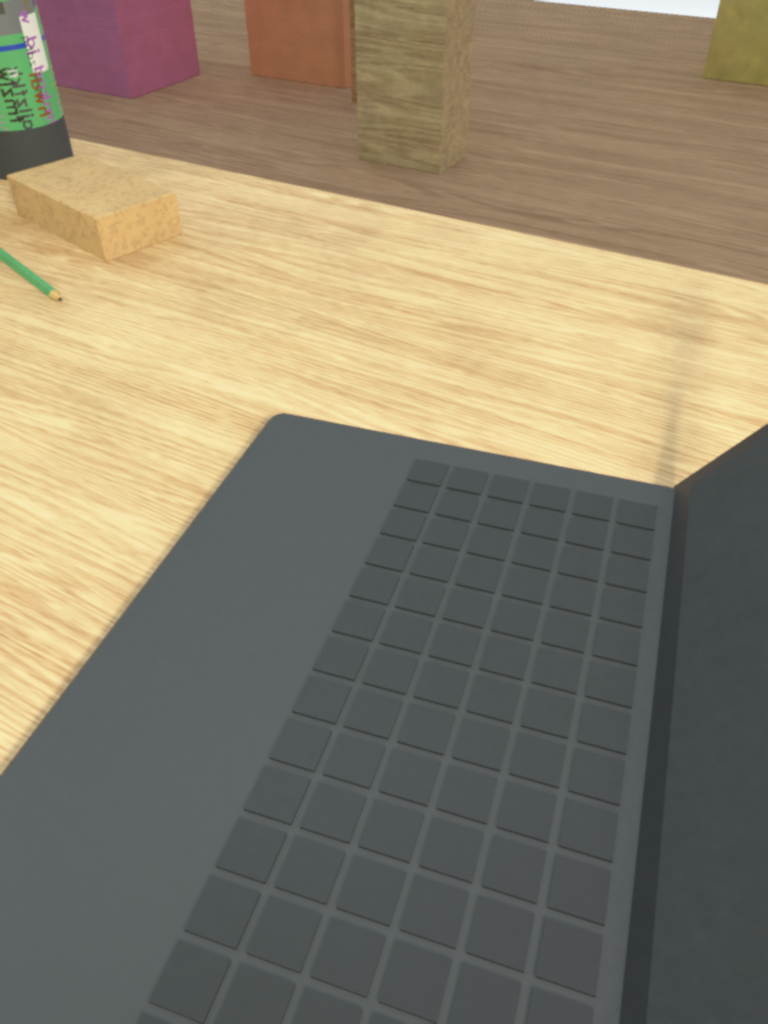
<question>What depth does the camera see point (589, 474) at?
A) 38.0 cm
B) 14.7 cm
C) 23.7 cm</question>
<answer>A</answer>
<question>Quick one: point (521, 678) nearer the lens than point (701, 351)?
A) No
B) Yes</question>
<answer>B</answer>
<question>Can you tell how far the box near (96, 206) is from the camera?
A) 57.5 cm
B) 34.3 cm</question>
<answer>A</answer>
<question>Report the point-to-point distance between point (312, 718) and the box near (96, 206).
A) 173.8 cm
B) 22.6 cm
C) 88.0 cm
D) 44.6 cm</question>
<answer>D</answer>
